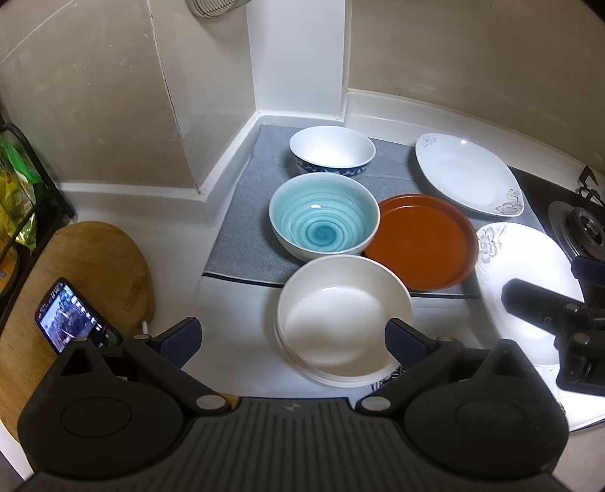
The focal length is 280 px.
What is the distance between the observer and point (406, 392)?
0.062 m

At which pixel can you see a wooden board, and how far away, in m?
(90,265), 0.310 m

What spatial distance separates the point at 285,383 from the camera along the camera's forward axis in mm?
242

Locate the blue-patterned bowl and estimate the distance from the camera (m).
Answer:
(332, 155), 0.406 m

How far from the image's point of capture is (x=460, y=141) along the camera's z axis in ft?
1.456

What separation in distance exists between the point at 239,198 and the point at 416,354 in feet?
1.060

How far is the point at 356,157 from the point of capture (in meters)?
0.392

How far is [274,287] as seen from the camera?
0.999 feet

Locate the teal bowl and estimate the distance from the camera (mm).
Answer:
(323, 219), 351 mm

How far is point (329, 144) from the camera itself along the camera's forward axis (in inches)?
15.84

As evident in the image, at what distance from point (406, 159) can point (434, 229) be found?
16.1 cm

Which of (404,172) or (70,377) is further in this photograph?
(404,172)

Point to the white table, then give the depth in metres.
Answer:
(234, 307), 0.290 metres

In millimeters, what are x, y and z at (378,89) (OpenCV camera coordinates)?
(179, -341, 506)

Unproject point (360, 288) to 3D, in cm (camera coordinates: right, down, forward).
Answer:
(7.0, 3.9, 28.6)

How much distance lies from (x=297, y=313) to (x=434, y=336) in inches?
5.91

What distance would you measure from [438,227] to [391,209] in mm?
69

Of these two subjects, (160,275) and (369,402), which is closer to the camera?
(369,402)

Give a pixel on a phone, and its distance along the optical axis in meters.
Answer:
(73, 318), 0.250 meters

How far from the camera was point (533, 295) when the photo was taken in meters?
0.101

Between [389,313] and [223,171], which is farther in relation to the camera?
[223,171]

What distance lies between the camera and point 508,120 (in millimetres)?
449

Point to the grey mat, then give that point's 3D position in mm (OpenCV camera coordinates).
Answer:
(242, 226), at (-65, -31, 350)
